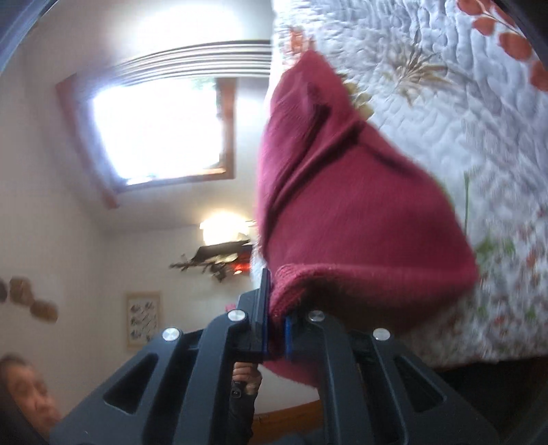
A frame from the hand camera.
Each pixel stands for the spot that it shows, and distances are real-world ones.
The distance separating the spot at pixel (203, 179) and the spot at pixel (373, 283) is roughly 268.1 centimetres.
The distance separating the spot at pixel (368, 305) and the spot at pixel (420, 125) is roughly 16.7 centimetres.
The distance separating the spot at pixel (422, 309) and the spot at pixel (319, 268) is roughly 7.9 centimetres.
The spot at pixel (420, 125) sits 14.6 centimetres from the camera.
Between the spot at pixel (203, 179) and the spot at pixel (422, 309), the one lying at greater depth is the spot at pixel (203, 179).
